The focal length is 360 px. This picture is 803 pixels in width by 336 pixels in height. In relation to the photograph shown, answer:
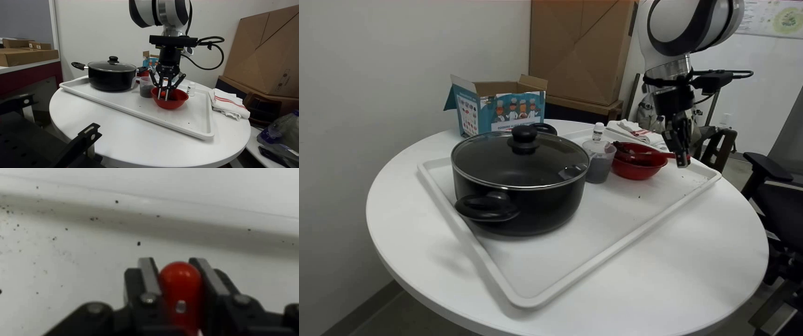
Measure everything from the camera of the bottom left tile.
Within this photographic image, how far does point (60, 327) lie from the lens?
10.9 cm

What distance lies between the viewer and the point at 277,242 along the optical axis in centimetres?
24.2

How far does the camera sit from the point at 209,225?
0.751 feet

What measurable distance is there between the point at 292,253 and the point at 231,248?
38mm

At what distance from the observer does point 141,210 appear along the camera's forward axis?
22.3 centimetres

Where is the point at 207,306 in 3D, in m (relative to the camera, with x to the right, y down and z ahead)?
(0.023, 0.022, 0.151)

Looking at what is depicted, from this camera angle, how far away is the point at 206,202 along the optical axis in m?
0.257

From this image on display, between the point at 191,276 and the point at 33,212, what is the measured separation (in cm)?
13.4

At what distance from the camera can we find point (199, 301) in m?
0.157

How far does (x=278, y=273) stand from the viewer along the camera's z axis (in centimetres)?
25.1

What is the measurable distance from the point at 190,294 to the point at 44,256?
12.3 centimetres

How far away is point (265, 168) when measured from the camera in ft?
0.860

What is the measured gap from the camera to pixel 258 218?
0.228m

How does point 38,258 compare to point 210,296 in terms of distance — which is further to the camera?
point 38,258

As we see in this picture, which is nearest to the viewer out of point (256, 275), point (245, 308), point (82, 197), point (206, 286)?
point (245, 308)

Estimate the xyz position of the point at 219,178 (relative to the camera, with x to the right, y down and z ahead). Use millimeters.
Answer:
(48, -52, 260)

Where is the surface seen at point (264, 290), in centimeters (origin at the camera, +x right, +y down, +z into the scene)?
(7.4, 2.5, 24.9)

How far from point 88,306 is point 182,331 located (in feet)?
0.108

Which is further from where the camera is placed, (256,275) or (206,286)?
(256,275)

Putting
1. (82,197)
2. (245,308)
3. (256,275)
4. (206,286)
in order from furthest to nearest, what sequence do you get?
(256,275) → (82,197) → (206,286) → (245,308)

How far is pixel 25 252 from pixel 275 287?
0.167 m

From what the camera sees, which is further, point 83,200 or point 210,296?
point 83,200
